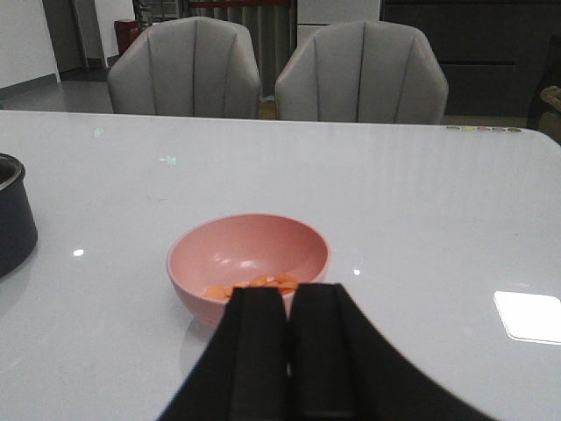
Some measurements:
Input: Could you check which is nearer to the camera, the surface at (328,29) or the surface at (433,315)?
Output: surface at (433,315)
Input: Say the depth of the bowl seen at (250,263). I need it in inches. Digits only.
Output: 16.8
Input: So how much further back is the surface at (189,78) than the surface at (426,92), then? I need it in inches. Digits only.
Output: 8.0
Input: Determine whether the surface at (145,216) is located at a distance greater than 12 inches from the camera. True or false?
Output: True.
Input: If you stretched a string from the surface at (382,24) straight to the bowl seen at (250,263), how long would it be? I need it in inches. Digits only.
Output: 42.1
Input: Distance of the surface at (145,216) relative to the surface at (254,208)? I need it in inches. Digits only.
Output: 5.4
